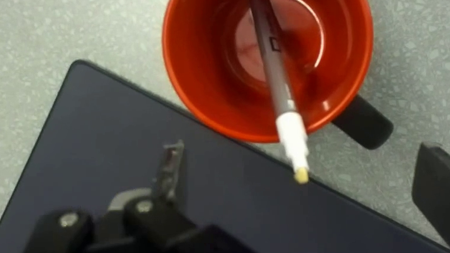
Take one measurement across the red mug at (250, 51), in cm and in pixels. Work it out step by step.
True size ≈ 8.7 cm
Edge pixels: (165, 68), (372, 28)
Size in the image = √((372 - 165)² + (68 - 28)²) = 211 px
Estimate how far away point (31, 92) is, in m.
0.30
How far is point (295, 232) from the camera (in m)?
0.27
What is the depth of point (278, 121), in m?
0.18
